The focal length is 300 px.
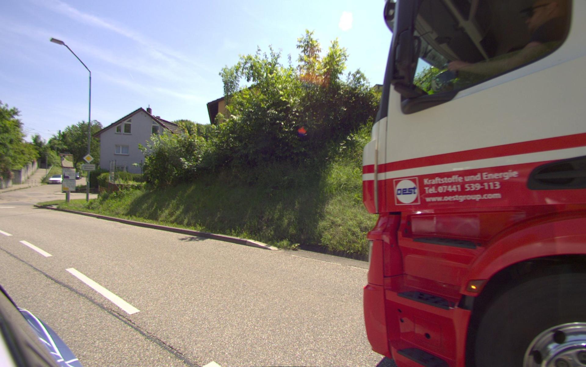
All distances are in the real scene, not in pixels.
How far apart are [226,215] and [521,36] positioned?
30.7 ft

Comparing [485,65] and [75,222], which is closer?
[485,65]

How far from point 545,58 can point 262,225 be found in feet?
25.6

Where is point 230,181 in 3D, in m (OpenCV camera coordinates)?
(-2.33, -0.05, 12.18)

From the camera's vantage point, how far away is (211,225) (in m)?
10.2

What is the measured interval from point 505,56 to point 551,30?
1.01 feet

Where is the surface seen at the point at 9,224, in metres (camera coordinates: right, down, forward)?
(-10.64, 1.55, 11.62)

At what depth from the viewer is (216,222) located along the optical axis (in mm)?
10268

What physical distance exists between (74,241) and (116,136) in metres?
38.8

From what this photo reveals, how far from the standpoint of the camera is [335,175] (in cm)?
912

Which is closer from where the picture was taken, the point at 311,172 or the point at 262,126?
the point at 311,172

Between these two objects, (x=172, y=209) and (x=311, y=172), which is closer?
(x=311, y=172)

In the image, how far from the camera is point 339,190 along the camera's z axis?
28.1 feet

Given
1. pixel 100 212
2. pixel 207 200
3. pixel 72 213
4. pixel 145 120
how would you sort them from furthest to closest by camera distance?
pixel 145 120, pixel 72 213, pixel 100 212, pixel 207 200

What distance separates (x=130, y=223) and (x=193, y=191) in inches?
103

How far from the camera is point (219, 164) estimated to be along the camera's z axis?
13.7 meters

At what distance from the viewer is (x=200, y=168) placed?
44.9 ft

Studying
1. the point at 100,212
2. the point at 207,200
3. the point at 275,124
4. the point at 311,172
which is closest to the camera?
the point at 311,172

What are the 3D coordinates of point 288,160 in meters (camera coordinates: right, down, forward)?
(0.00, -0.77, 11.07)

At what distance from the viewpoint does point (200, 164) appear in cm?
1320

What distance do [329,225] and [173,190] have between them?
905 centimetres

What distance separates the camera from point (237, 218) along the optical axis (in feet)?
32.0

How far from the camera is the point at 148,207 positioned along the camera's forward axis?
44.5 feet
